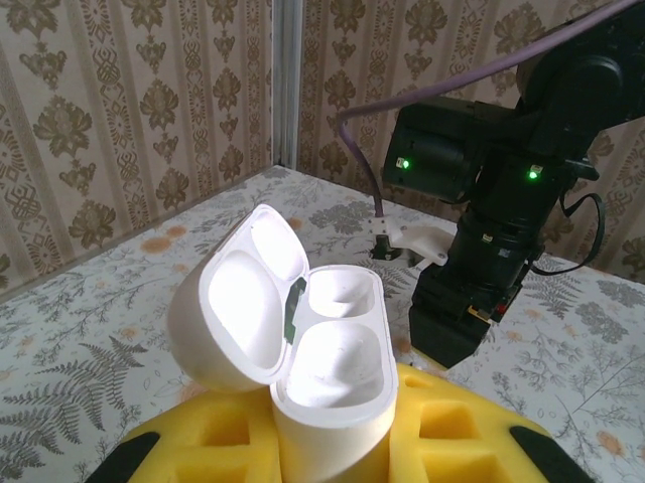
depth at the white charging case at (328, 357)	7.2 cm.
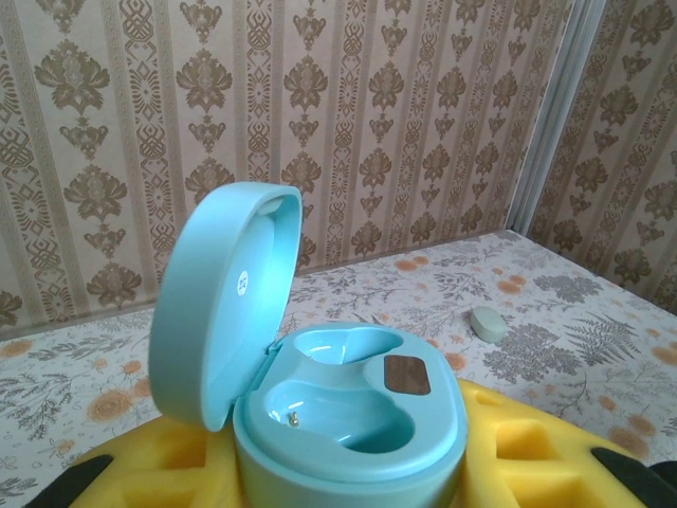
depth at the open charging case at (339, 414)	7.2 cm.
